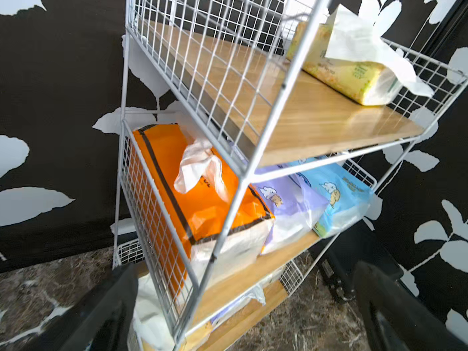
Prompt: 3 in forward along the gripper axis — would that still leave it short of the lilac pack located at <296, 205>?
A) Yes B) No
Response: A

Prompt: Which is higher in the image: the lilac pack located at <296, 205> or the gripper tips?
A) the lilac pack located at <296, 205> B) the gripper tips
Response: A

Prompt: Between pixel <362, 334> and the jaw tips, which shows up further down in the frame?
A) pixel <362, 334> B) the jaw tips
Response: A

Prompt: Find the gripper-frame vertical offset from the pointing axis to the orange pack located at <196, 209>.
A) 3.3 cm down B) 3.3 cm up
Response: A

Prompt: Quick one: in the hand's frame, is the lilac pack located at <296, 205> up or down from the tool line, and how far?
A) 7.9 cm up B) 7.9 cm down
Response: B

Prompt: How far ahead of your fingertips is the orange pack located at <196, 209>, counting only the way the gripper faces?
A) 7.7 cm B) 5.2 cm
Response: A

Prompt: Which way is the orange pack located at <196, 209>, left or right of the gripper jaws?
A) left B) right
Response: A

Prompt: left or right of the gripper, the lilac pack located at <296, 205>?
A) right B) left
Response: A

